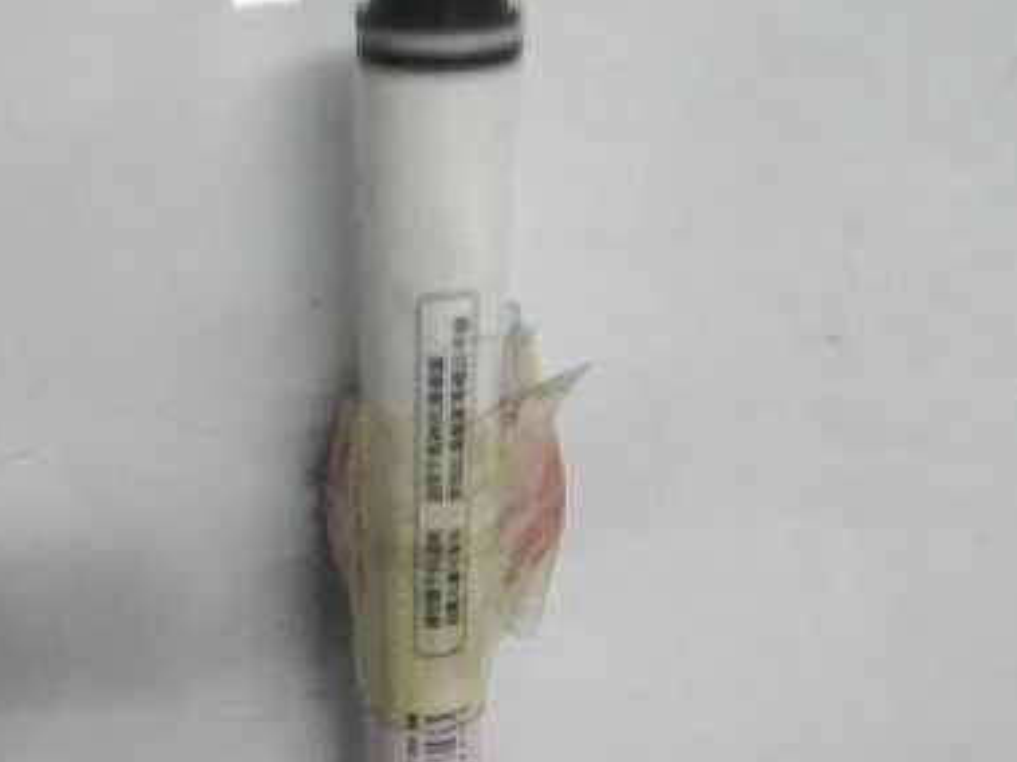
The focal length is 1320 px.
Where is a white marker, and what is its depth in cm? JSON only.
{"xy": [438, 28], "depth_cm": 11.9}
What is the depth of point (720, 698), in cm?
19.6
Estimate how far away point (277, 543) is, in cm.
17.4
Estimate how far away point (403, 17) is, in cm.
11.9
